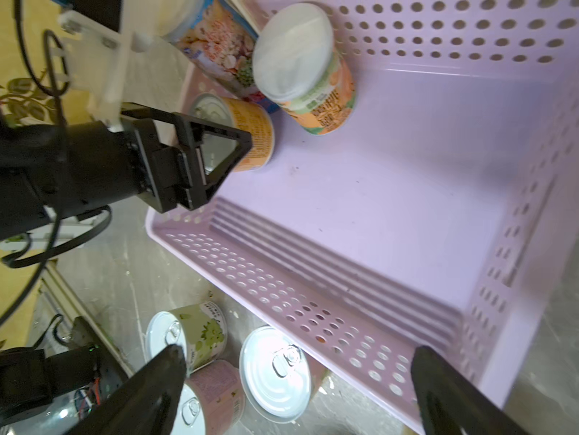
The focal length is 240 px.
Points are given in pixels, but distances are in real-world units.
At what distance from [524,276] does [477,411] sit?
0.342 ft

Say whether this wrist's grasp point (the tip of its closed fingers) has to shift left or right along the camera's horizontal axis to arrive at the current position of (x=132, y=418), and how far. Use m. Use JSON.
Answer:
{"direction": "left", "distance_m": 0.047}

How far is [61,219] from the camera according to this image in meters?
0.169

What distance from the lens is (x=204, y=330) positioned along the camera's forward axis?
11.87 inches

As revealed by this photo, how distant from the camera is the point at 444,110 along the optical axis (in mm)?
225

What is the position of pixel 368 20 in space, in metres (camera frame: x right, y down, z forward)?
(0.067, -0.153, 0.204)

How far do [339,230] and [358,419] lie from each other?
0.175 m

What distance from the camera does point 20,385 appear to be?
1.202 ft

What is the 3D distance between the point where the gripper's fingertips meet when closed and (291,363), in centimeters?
13.8

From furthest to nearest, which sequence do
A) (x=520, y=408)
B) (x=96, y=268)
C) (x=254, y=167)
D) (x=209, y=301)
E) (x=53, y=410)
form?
(x=96, y=268)
(x=53, y=410)
(x=209, y=301)
(x=254, y=167)
(x=520, y=408)

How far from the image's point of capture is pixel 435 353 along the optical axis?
3.29 inches

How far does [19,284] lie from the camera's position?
0.575m

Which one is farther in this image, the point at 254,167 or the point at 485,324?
the point at 254,167

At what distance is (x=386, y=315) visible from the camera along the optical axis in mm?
234

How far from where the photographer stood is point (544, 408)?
0.178 meters

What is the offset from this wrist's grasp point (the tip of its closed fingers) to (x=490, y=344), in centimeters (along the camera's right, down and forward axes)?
(11.5, 1.7, 4.4)

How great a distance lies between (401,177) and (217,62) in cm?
20.4

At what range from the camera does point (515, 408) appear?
18.6 centimetres

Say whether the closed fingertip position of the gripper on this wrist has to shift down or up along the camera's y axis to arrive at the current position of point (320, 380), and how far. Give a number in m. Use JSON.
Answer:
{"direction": "down", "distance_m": 0.088}

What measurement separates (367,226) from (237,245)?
0.171 meters

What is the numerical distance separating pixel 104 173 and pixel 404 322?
27.5 centimetres

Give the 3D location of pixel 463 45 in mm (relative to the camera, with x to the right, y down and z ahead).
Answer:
(136, -125, 190)

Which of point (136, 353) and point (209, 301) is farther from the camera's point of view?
point (136, 353)

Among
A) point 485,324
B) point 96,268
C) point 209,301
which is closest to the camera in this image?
point 485,324

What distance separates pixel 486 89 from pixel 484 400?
0.239m

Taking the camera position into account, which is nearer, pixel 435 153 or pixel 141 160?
pixel 141 160

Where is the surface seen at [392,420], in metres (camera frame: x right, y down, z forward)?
(0.096, 0.177, 0.226)
